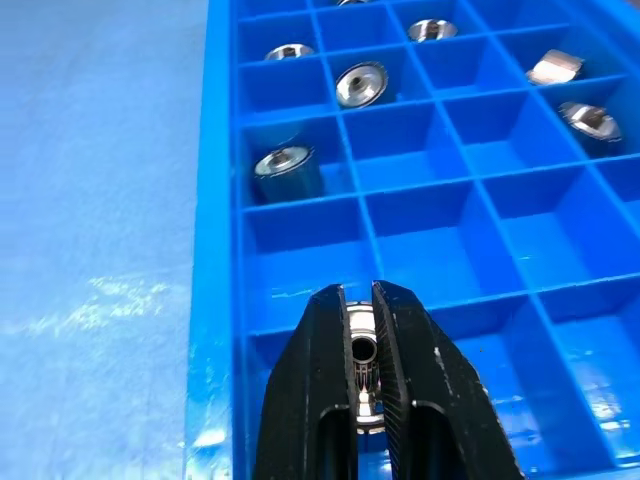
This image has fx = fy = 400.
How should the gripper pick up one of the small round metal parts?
Close the jaws gently around its sides and lift it straight up so it clears the compartment walls.
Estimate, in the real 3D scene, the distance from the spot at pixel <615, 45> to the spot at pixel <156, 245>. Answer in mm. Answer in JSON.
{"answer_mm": 267}
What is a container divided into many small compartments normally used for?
Sorting and storing small parts
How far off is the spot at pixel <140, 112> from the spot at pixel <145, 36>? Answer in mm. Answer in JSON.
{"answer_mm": 101}
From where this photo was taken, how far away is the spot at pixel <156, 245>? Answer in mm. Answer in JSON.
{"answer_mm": 220}
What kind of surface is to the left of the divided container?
A smooth, slightly shiny light blue surface
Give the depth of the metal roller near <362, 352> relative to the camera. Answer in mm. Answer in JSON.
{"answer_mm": 97}
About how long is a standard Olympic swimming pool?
An Olympic swimming pool is 50 metres long.
